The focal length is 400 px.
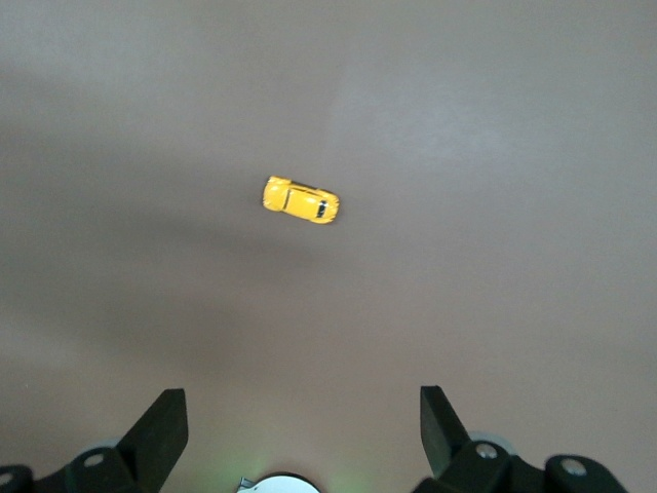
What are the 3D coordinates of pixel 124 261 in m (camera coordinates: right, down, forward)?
(-0.326, 0.021, 0.625)

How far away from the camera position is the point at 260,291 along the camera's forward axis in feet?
2.020

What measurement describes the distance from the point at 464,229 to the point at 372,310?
0.181 metres

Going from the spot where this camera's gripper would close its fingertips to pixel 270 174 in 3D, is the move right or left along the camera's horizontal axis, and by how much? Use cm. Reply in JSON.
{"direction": "left", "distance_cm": 7.6}

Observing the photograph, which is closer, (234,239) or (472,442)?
(472,442)

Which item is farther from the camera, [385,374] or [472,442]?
[385,374]

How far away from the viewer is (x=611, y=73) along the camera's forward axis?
0.497m

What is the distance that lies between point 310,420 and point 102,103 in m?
0.587

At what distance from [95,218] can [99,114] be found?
0.156 metres

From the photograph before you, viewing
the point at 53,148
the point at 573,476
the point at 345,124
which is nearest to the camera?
the point at 573,476

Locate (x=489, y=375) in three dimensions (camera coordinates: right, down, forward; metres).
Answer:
(0.245, 0.197, 0.613)

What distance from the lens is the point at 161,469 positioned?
0.128m

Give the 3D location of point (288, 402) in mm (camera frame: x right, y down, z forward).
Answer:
(-70, 256, 659)

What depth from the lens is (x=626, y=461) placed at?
62.5cm

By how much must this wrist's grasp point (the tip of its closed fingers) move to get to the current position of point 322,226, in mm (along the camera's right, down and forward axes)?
(-1, -91, 418)

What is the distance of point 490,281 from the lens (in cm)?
57.7

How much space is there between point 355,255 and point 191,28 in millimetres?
385

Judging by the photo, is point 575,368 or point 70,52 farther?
point 575,368

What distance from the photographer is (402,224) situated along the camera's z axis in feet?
1.869

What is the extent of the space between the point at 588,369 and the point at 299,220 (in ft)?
1.608

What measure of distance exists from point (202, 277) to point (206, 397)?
8.49 inches

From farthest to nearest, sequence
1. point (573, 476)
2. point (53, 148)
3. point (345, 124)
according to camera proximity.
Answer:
point (53, 148) > point (345, 124) > point (573, 476)

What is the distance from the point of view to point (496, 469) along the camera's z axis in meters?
0.097

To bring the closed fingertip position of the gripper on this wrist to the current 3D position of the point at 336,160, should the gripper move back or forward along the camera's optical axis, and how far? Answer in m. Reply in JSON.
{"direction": "forward", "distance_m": 0.393}

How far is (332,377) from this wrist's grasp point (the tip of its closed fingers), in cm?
49.8

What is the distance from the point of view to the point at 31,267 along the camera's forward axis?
644mm

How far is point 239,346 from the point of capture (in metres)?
0.641
